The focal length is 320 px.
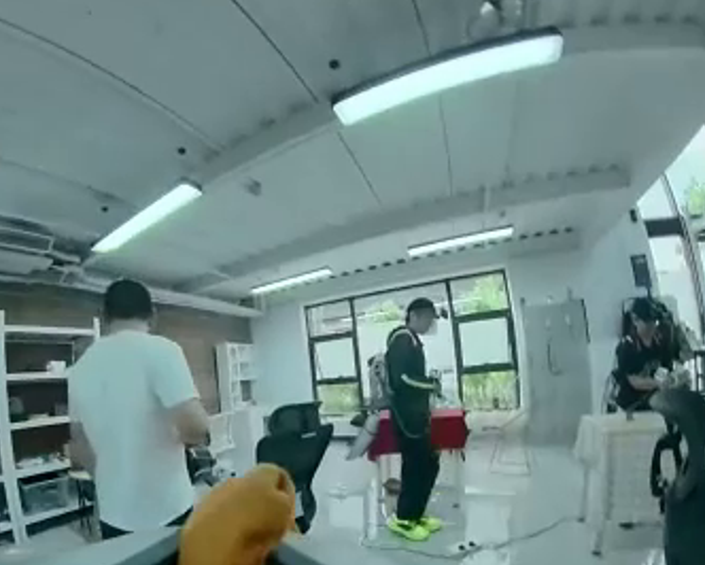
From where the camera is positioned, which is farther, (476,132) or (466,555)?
(476,132)

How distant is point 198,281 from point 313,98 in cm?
333.9

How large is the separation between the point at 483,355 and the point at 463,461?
201.8 centimetres

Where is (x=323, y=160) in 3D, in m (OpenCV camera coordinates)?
(-0.195, -1.006, 2.706)

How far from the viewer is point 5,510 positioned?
3.376 feet

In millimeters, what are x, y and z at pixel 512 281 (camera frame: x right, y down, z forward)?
(2504, -90, 5234)

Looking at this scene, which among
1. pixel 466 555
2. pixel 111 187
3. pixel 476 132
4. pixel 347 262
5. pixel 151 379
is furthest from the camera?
pixel 347 262

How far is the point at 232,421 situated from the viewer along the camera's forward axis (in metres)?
3.967

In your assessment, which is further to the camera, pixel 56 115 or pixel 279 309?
pixel 279 309

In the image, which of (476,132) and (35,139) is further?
(476,132)

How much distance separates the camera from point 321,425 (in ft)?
5.307

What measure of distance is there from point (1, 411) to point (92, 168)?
6.837 ft

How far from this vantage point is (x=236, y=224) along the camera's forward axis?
3353 millimetres

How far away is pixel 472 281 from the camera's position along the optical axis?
18.229 feet

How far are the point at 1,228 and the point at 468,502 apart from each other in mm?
4799

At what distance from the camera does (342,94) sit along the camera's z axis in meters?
1.649

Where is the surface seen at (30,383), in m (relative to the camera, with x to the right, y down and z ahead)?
(-3.092, 0.846, 1.944)

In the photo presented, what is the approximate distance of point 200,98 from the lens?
1.771 meters

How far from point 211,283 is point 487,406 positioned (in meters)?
4.790

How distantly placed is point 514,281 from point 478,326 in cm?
88.9

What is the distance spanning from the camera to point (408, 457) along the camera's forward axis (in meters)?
2.123

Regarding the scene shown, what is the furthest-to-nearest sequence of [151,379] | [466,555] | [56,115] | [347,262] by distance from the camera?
1. [347,262]
2. [466,555]
3. [56,115]
4. [151,379]

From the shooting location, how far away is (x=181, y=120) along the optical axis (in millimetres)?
1861
